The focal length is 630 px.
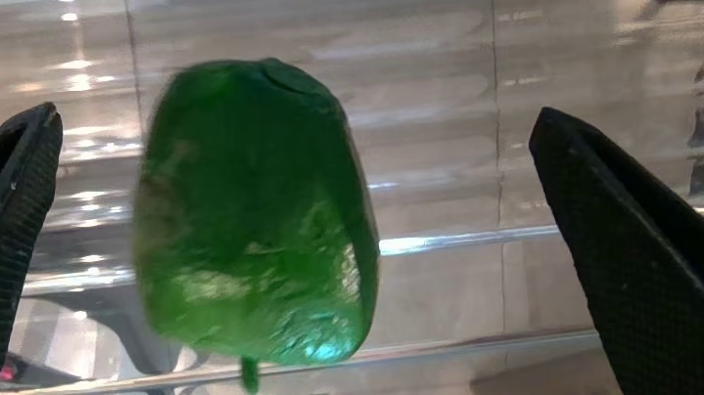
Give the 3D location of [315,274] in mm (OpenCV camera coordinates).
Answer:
(-9, 18, 149)

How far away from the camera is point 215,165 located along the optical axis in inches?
5.78

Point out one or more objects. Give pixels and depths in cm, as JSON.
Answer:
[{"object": "pepper", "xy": [255, 212], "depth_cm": 14.6}]

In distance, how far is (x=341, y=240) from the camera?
150 mm

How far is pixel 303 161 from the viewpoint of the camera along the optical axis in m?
0.15

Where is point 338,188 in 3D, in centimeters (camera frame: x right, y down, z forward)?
(-0.4, -0.2, 15.1)

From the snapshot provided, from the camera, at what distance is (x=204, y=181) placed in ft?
0.48

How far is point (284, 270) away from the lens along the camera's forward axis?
0.484 feet

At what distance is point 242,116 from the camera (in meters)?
0.15

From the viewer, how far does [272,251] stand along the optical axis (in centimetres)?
14.7

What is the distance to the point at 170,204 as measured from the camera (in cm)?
14.7

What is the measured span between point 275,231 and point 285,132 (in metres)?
0.02
